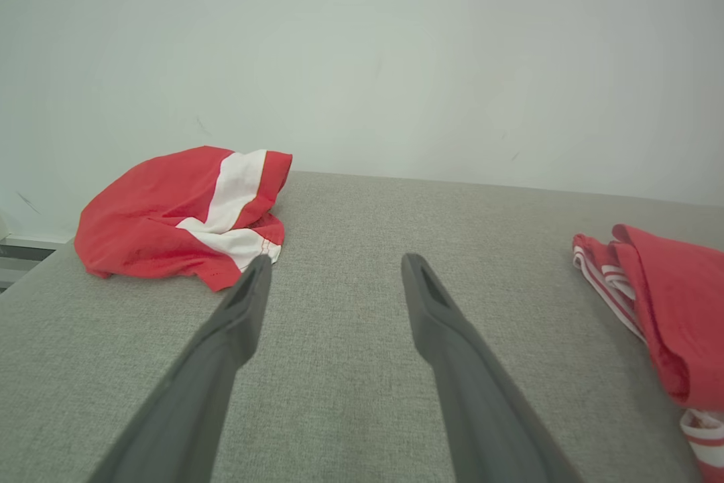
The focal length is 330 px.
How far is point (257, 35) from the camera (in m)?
0.517
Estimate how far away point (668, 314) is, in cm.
19.8
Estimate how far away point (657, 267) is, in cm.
21.8
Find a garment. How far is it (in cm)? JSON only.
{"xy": [179, 220], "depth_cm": 26.2}
